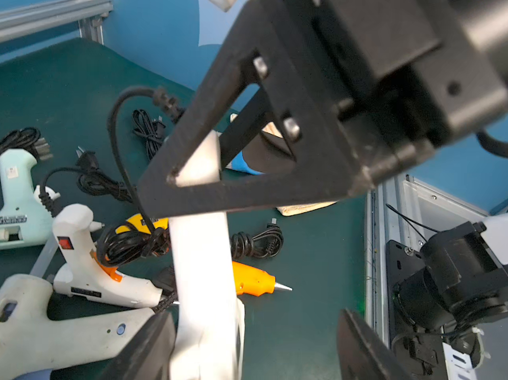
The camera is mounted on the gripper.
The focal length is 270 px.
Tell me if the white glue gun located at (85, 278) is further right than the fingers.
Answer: No.
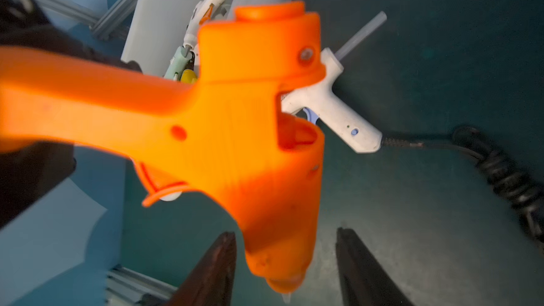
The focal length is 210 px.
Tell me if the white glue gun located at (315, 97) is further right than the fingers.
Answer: Yes.
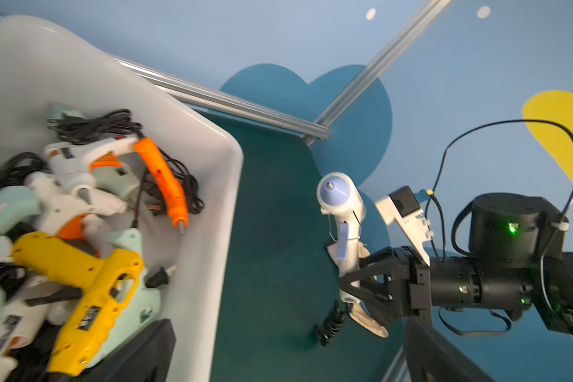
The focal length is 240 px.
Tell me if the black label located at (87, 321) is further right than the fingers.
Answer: No.
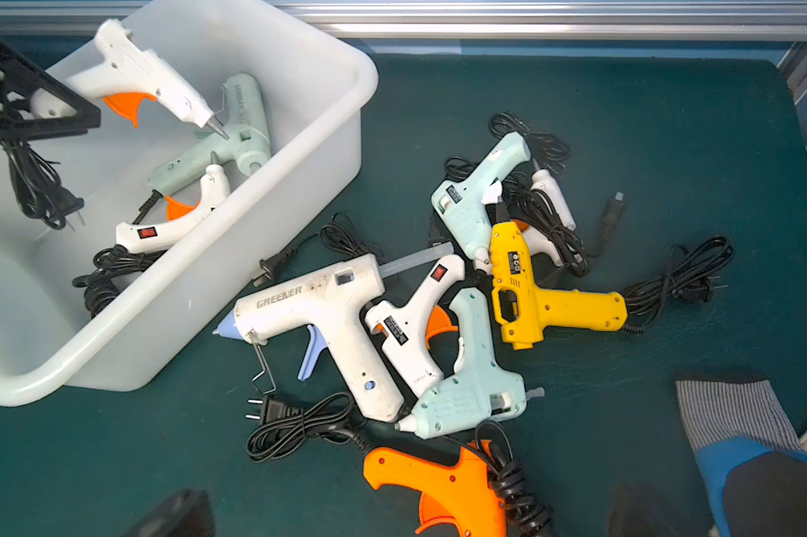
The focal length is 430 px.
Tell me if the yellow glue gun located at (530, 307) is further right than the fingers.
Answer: Yes.
